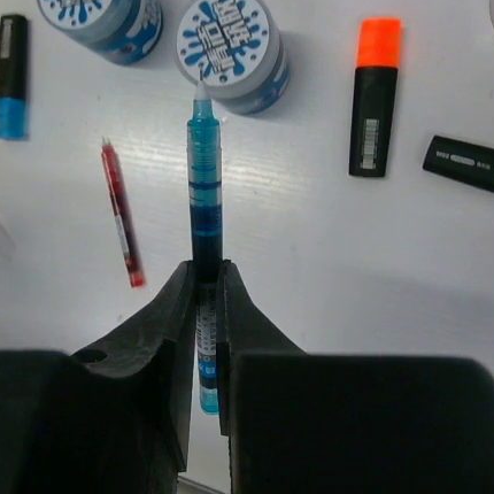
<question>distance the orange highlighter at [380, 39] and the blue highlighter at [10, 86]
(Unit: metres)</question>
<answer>Approximately 0.292 metres.</answer>
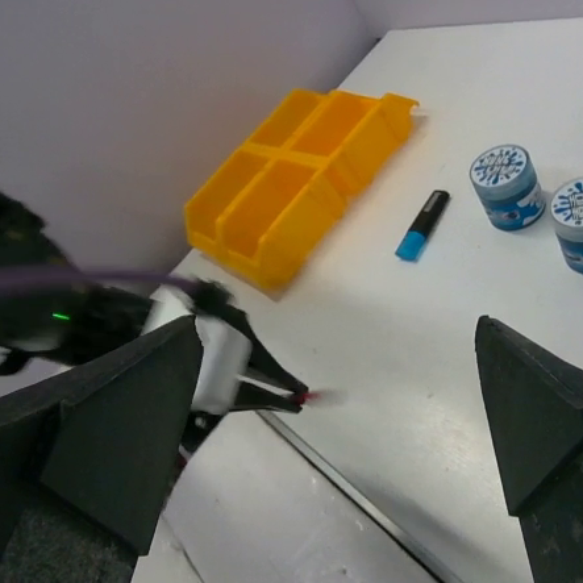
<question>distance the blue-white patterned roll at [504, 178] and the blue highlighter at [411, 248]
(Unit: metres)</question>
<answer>Approximately 0.140 metres.</answer>
